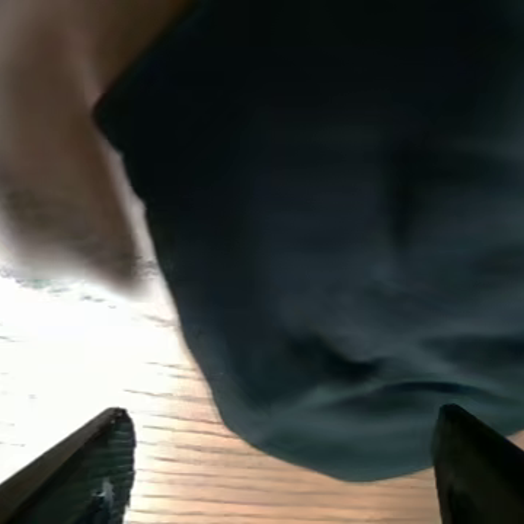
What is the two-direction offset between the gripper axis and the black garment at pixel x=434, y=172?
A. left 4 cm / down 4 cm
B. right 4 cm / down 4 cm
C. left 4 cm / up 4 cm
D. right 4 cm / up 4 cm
D

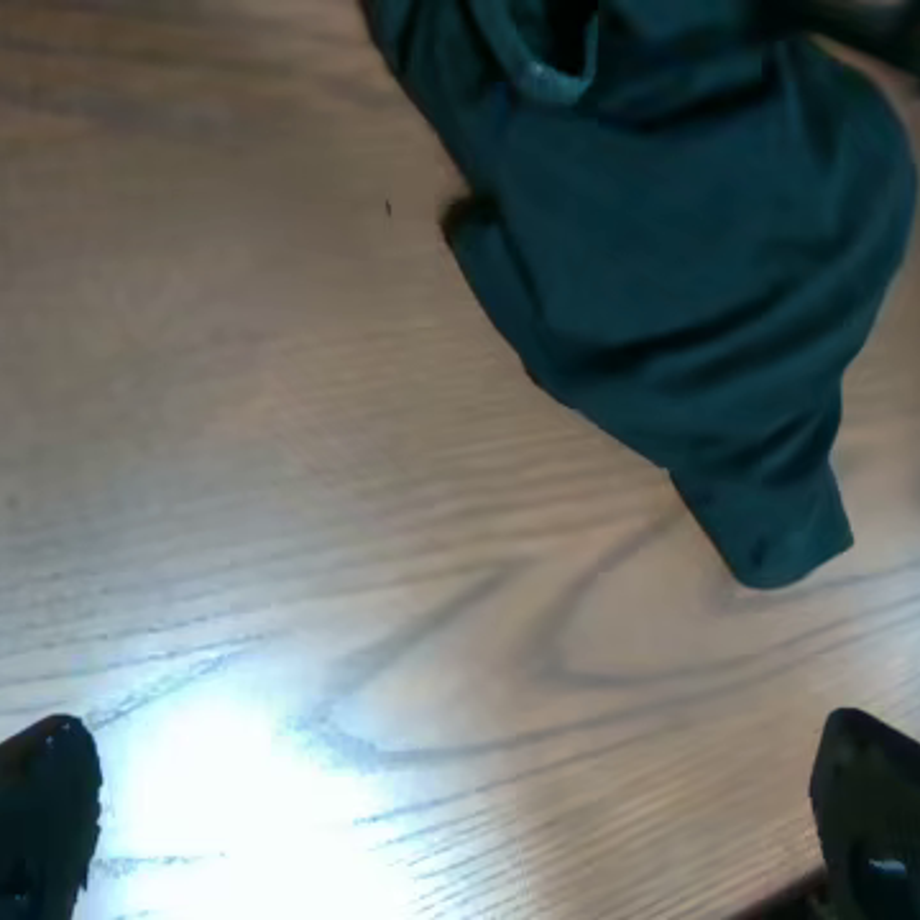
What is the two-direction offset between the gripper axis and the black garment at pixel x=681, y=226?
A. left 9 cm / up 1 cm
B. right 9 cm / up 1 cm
B

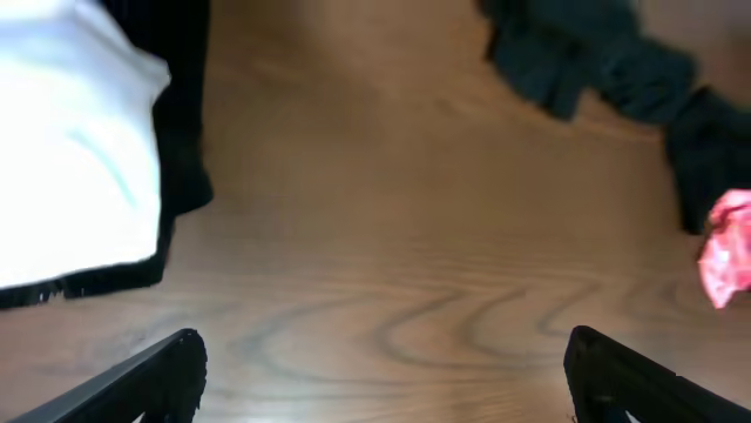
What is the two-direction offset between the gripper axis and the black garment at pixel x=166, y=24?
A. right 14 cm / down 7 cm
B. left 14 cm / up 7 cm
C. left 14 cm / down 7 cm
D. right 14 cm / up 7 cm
B

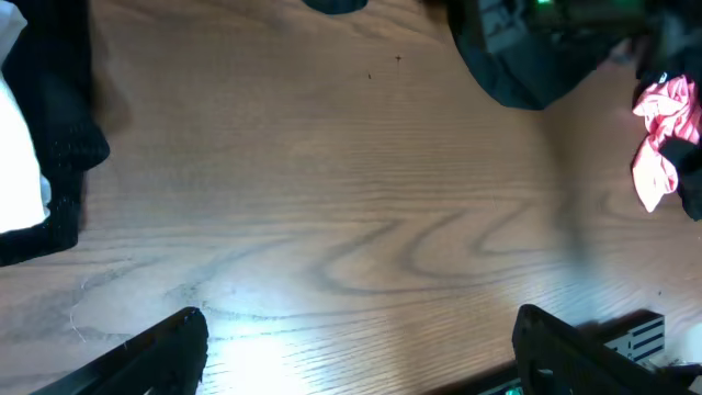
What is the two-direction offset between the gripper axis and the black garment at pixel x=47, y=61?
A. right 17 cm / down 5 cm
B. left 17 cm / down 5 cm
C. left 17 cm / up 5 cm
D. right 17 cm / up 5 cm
C

